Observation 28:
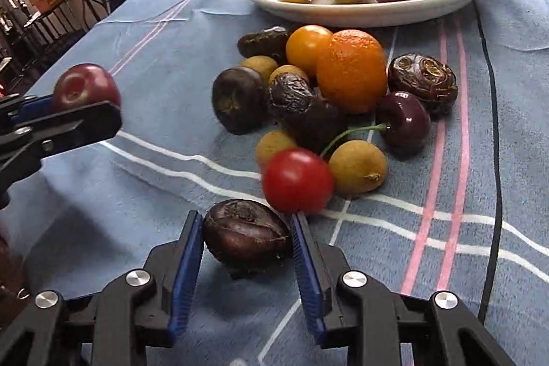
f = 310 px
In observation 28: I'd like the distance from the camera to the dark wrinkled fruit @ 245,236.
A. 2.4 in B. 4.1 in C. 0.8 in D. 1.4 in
B

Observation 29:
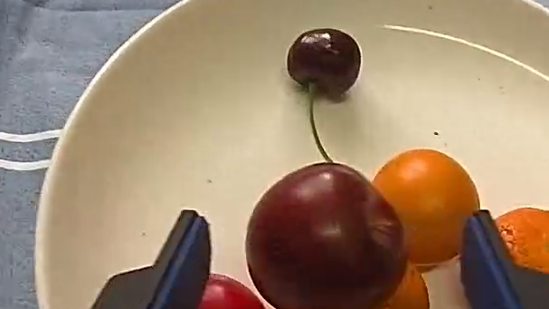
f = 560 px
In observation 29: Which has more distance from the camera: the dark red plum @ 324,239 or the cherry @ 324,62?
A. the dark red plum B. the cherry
B

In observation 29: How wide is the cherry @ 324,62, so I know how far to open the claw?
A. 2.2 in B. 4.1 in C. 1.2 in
C

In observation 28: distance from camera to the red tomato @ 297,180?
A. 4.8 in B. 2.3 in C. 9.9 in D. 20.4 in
A

